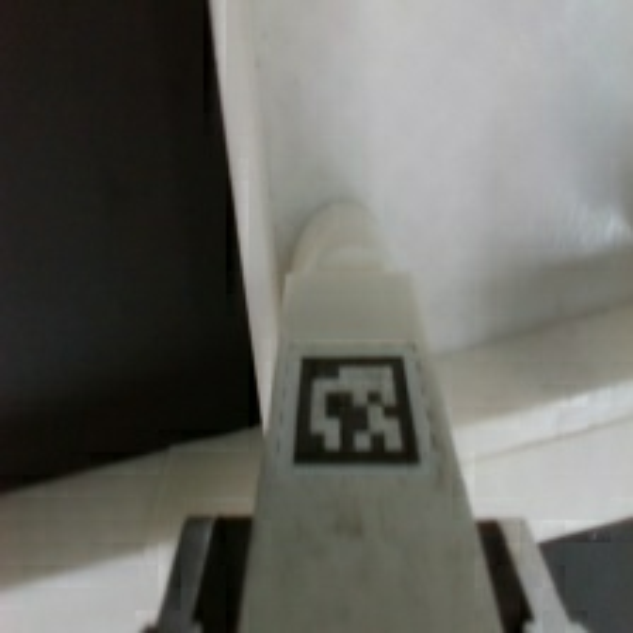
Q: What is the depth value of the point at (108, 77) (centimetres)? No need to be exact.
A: around 13 cm
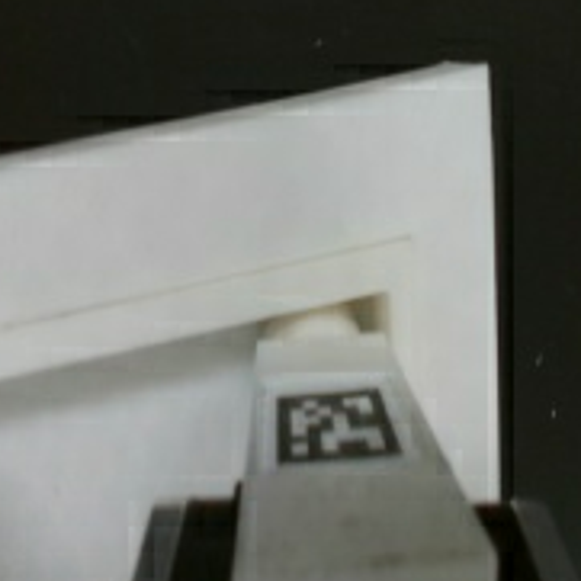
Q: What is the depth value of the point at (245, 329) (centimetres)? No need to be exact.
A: around 15 cm
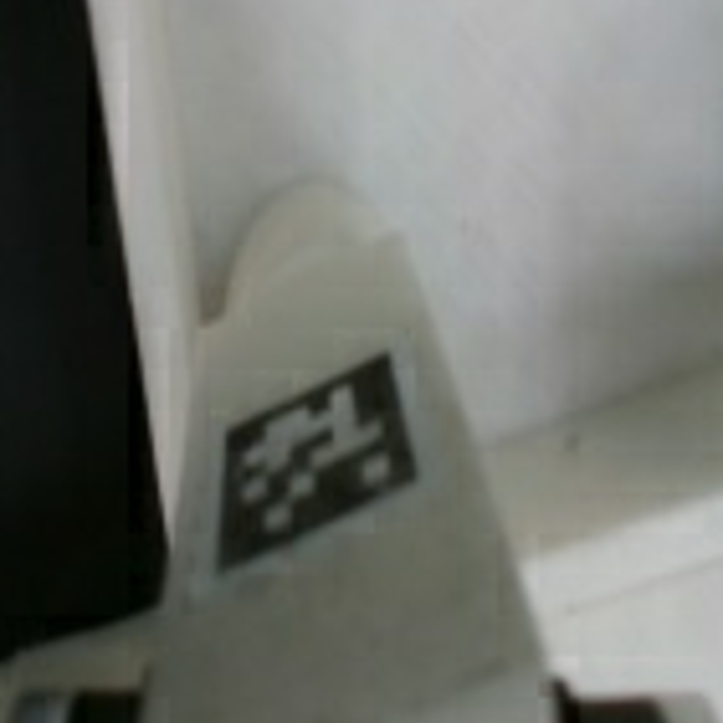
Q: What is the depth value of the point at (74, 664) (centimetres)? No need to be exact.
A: around 15 cm
